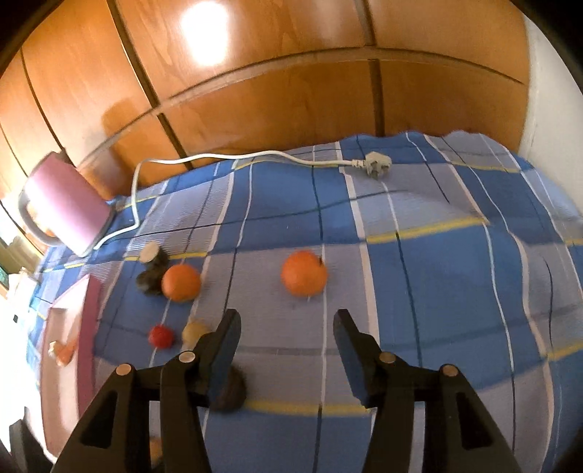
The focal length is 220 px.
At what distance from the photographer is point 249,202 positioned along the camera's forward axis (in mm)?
293

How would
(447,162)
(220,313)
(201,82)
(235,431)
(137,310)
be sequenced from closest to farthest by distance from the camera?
(235,431) < (220,313) < (137,310) < (447,162) < (201,82)

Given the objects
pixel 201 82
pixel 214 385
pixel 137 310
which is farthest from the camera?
pixel 201 82

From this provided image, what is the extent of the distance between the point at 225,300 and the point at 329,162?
0.741 ft

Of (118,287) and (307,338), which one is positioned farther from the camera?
(118,287)

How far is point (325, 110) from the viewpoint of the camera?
314 mm

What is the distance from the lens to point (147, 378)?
6.4 centimetres

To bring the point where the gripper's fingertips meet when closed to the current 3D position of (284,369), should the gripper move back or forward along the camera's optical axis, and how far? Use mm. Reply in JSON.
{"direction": "forward", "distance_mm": 30}

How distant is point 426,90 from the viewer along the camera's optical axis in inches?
9.71

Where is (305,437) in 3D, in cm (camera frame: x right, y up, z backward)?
(1.3, -13.2, -12.1)

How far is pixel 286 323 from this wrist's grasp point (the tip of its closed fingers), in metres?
0.059

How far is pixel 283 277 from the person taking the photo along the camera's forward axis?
0.605 feet

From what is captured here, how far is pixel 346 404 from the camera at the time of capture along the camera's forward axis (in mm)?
131

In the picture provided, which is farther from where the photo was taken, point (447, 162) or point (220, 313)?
point (447, 162)

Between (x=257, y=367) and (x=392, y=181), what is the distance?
0.854 ft

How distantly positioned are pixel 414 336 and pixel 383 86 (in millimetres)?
361

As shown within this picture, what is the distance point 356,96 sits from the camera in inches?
11.32

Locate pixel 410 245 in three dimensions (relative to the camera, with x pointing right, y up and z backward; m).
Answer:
(0.120, 0.008, -0.193)

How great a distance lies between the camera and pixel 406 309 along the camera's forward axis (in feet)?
0.534

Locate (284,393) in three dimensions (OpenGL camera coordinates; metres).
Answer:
(-0.002, -0.106, -0.147)

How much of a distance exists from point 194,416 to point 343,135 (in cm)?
41.5

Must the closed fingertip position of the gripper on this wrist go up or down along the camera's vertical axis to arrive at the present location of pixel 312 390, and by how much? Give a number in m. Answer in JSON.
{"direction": "down", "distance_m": 0.065}

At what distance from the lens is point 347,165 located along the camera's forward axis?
0.279m

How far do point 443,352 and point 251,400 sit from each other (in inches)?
6.11

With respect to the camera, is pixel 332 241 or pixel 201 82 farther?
pixel 201 82

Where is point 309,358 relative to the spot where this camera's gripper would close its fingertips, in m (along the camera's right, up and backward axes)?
(0.017, -0.044, -0.031)

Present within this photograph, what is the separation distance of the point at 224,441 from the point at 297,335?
0.112 meters
